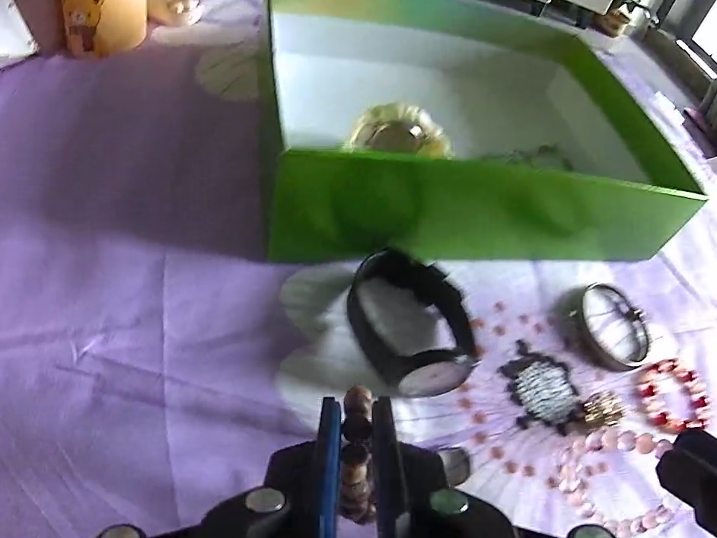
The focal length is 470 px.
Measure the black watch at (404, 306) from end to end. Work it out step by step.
Physical size ≈ 7.3 cm
Opposite edges: (386, 249), (434, 395)
Size in the image = √((434 − 386)² + (395 − 249)²) = 154 px
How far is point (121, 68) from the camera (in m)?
0.290
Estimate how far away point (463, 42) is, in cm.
34.5
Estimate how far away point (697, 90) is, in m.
1.966
